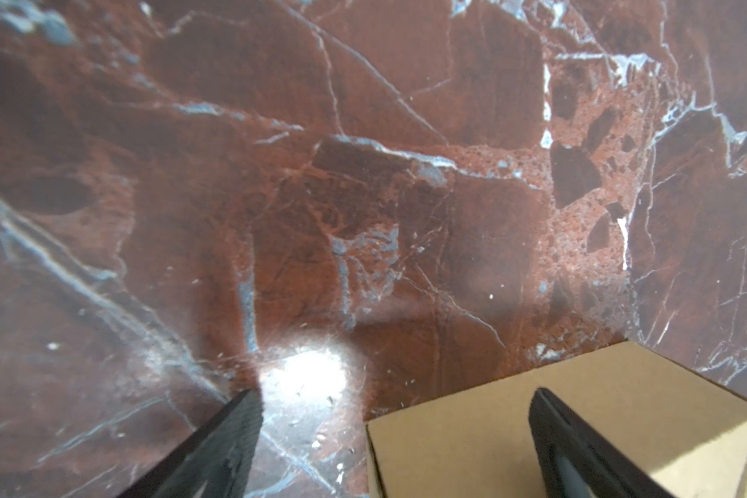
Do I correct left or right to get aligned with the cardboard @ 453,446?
right
